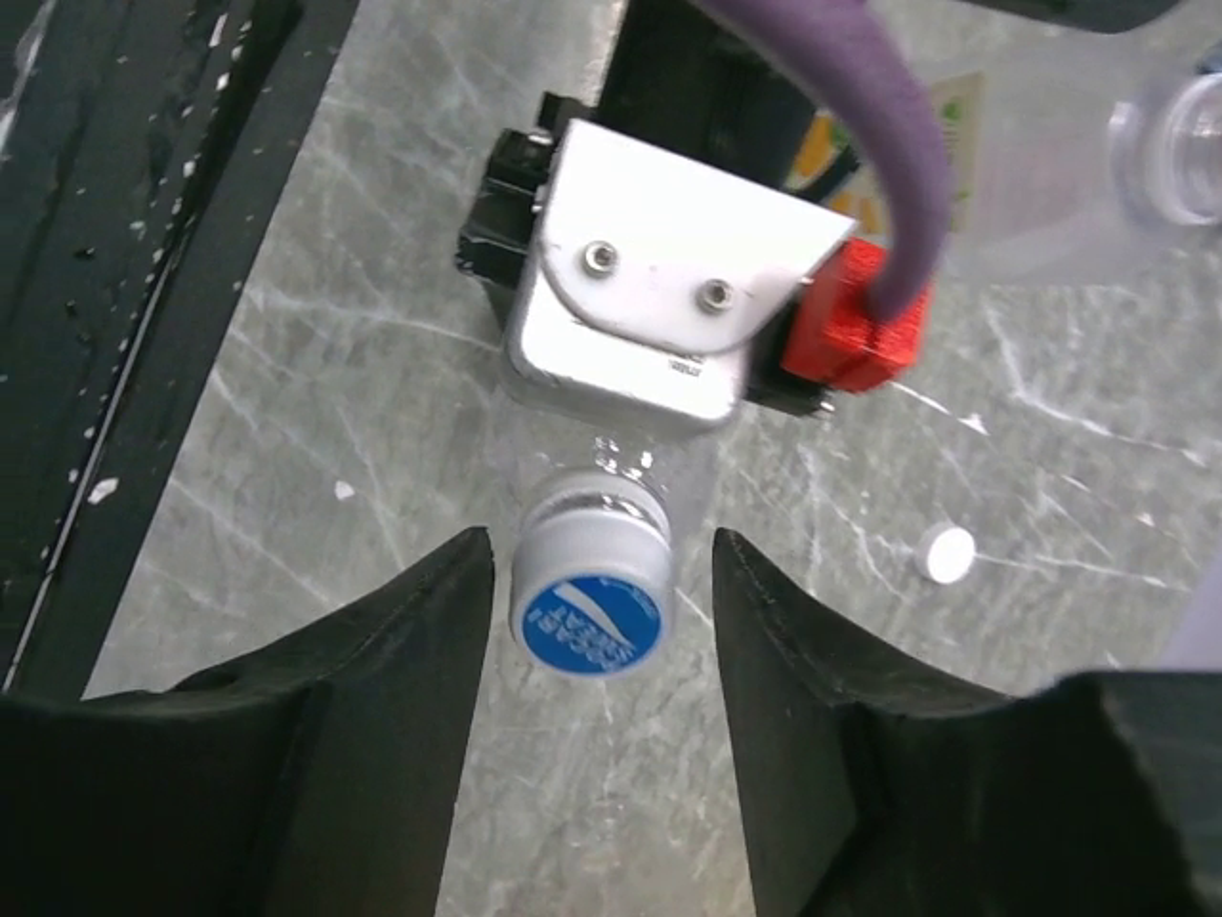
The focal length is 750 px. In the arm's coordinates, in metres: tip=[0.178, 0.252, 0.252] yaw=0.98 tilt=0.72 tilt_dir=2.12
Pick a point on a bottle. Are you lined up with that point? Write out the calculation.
Bottle: at (608, 497)
Where the gripper would land if lowered straight down: (598, 547)
Offset right in the image ≈ -0.001 m
Offset up in the image ≈ 0.015 m
Image right, in the arm's axes = (cos(yaw), sin(yaw)) = (cos(0.98), sin(0.98)) = (0.557, 0.830)
Image up, in the arm's axes = (-sin(yaw), cos(yaw)) = (-0.830, 0.557)
Move = offset right * image right + offset up * image up = -0.001 * (0.557, 0.830) + 0.015 * (-0.830, 0.557) = (-0.013, 0.008) m
Target = tip + move = (0.178, 0.252) + (-0.013, 0.008) = (0.165, 0.260) m
Distance to move = sqrt((-0.013)^2 + 0.008^2) = 0.015 m
Lined up (within 0.02 m)? 0.015 < 0.02, so yes
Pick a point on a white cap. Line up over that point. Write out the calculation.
White cap: at (948, 545)
Where the gripper would land if lowered straight down: (598, 547)
Offset right in the image ≈ 0.311 m
Offset up in the image ≈ -0.119 m
Image right, in the arm's axes = (cos(yaw), sin(yaw)) = (cos(0.98), sin(0.98)) = (0.557, 0.830)
Image up, in the arm's axes = (-sin(yaw), cos(yaw)) = (-0.830, 0.557)
Move = offset right * image right + offset up * image up = 0.311 * (0.557, 0.830) + (-0.119) * (-0.830, 0.557) = (0.272, 0.192) m
Target = tip + move = (0.178, 0.252) + (0.272, 0.192) = (0.450, 0.444) m
Distance to move = sqrt(0.272^2 + 0.192^2) = 0.333 m
Already lined up (within 0.02 m)? 0.333 >= 0.02, so no
